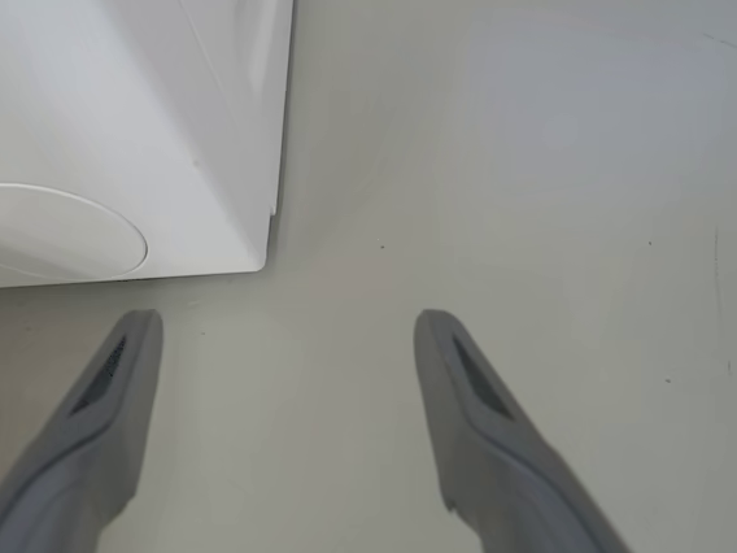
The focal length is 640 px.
Query: At what distance from the camera does point column 447, row 207 appear?
Result: roughly 38.5 cm
Query: At what distance from the camera does point column 278, row 18 appear?
Result: roughly 40.7 cm
Query: At what distance from the camera does point column 728, row 449 appear?
Result: roughly 31.4 cm
Query: At what distance from the camera does point column 357, row 454 appear?
Result: roughly 33.2 cm
